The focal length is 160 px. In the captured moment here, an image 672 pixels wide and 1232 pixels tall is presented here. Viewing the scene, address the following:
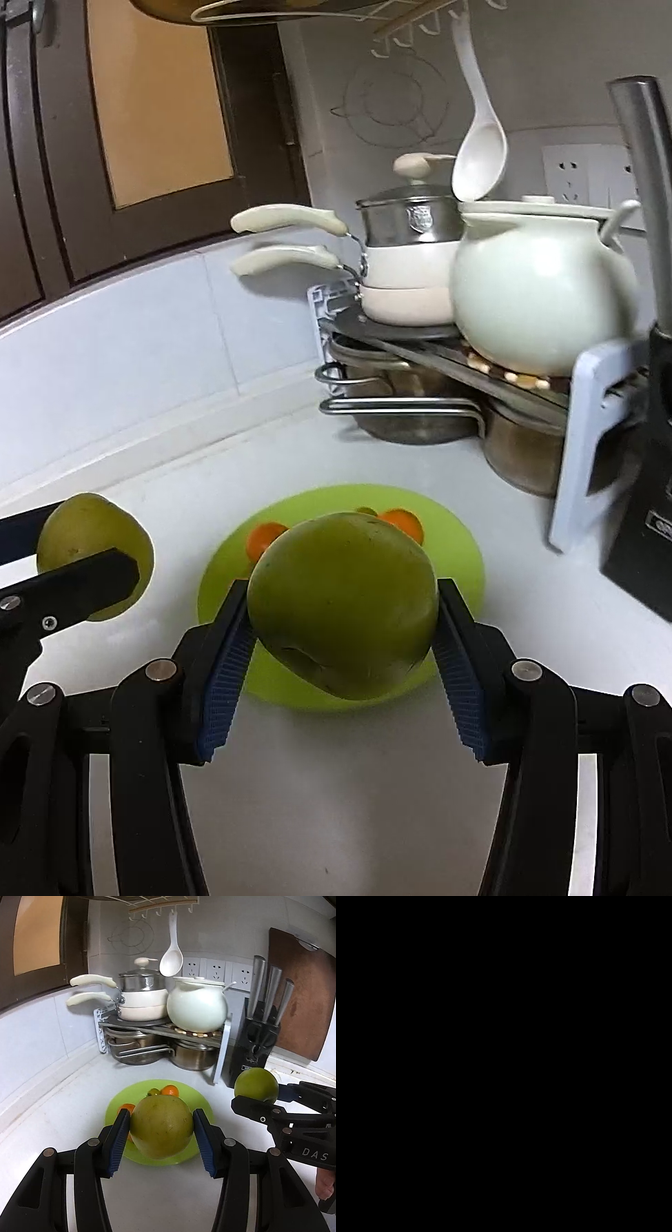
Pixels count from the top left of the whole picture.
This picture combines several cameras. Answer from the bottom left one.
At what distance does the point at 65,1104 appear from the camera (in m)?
0.33

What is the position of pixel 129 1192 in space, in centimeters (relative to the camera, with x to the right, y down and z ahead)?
(-5.8, 20.2, 18.4)

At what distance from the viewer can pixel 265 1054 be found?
34.0cm

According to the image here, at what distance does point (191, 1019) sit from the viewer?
34.7 centimetres

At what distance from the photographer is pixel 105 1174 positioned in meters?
0.06

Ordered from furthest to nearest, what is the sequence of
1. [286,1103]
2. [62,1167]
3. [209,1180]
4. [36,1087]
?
1. [286,1103]
2. [36,1087]
3. [209,1180]
4. [62,1167]

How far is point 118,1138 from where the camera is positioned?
8.3 centimetres

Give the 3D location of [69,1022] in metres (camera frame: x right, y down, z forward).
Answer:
(-0.291, -0.126, 0.396)

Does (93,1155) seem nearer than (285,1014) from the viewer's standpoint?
Yes

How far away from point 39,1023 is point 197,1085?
0.46 metres

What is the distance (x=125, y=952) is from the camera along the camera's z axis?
42.4cm

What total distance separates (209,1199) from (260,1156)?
19.8 centimetres

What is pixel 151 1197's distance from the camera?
0.591ft

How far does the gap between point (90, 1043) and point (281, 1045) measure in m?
0.65

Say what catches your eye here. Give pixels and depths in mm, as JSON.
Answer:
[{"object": "white table", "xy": [41, 1110], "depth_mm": 300}]

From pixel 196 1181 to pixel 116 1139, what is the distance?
211 millimetres

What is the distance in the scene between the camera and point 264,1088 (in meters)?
0.13

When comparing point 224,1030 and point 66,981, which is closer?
point 224,1030
